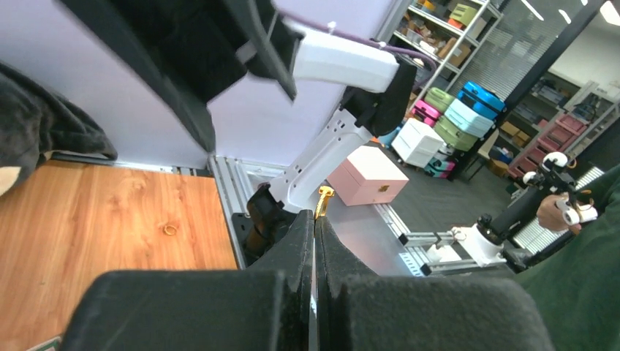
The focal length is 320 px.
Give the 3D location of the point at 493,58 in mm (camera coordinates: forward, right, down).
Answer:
(4162, 2372, -1596)

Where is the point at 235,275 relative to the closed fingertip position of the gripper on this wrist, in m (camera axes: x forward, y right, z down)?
(-0.116, -0.008, -0.008)

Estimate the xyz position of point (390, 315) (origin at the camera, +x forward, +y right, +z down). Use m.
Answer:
(0.031, 0.007, 0.013)

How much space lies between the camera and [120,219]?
0.556 meters

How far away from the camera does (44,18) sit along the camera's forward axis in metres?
0.509

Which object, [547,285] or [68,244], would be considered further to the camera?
[547,285]

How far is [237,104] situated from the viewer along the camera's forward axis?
0.767m

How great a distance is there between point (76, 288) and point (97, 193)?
0.197 metres

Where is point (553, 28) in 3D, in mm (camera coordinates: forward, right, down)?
(3674, 2806, -1774)

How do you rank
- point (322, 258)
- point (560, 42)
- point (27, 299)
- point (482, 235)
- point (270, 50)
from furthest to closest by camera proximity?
point (560, 42), point (482, 235), point (27, 299), point (270, 50), point (322, 258)

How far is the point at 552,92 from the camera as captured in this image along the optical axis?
4550 mm

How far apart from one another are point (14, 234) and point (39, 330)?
0.531 feet

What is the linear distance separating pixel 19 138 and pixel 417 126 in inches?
146.40

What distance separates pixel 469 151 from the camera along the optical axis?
4074 millimetres

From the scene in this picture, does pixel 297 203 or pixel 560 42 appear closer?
pixel 297 203

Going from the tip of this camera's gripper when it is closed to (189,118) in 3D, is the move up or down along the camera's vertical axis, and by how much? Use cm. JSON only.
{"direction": "up", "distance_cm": 5.1}

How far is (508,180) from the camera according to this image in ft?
17.016

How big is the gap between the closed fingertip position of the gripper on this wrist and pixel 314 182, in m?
0.392

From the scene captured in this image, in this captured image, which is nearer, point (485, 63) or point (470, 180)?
point (485, 63)

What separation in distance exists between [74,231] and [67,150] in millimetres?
167

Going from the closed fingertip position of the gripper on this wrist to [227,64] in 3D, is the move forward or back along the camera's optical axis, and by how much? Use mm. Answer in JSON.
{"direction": "forward", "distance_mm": 75}

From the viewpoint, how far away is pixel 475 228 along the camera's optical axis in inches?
40.80

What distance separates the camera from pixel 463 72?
4.413 meters

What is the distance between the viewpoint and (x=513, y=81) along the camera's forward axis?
3.971 m

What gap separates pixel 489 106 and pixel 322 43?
3933 mm

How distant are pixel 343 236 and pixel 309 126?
324 mm

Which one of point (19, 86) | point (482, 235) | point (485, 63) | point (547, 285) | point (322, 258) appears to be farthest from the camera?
point (485, 63)
